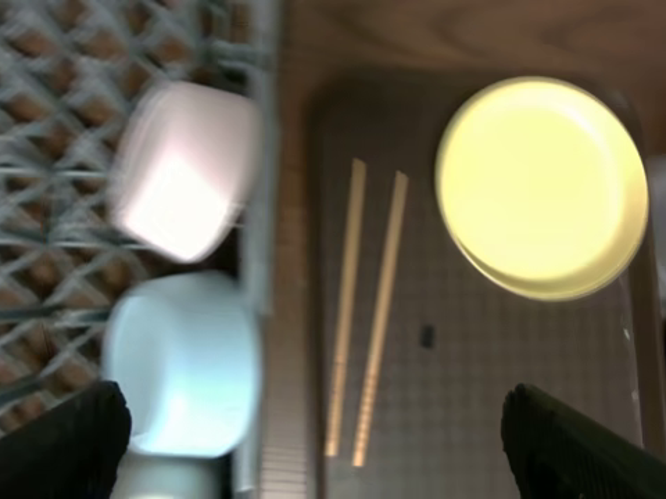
**Can you tell me which is farther away, the point at (605, 237) or the point at (46, 283)?**
the point at (605, 237)

**Is the point at (572, 25) less than 700 mm away from where the picture was taken? (Y/N)**
Y

**What distance separates the point at (647, 349) from the camera?**
394 mm

